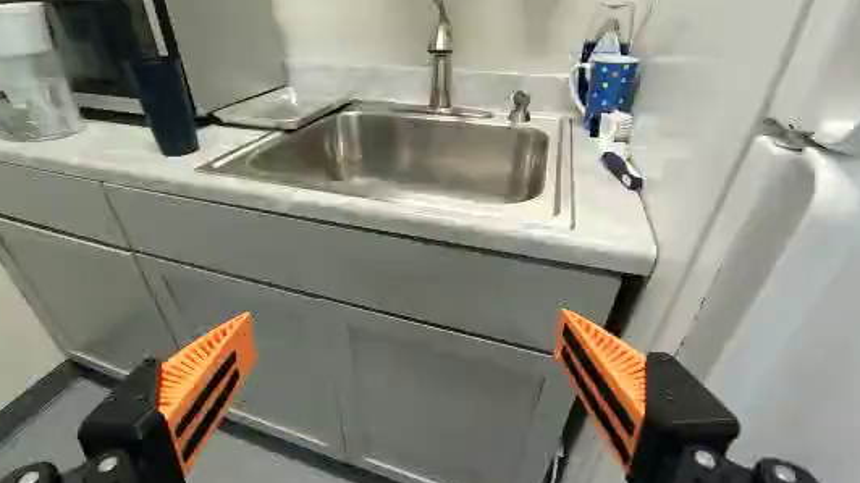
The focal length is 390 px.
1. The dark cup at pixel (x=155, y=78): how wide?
roughly 0.080 m
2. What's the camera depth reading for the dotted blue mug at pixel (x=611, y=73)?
The dotted blue mug at pixel (x=611, y=73) sits about 0.741 m away.
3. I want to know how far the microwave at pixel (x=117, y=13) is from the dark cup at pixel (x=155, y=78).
The distance is about 0.237 m.
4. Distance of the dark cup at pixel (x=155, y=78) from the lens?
It's roughly 0.657 m from the lens.
